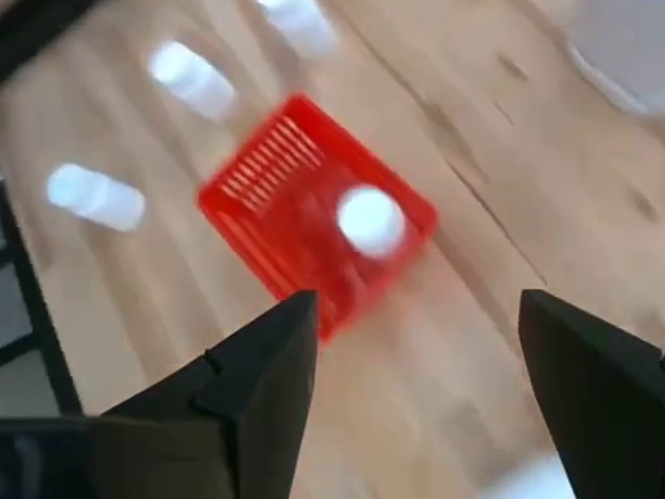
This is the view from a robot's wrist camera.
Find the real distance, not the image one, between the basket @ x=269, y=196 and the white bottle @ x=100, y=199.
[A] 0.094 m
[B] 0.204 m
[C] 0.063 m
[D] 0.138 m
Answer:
D
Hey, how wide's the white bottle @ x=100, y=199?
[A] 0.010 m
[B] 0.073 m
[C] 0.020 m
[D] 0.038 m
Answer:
D
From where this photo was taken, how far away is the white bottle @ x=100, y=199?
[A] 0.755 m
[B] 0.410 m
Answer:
B
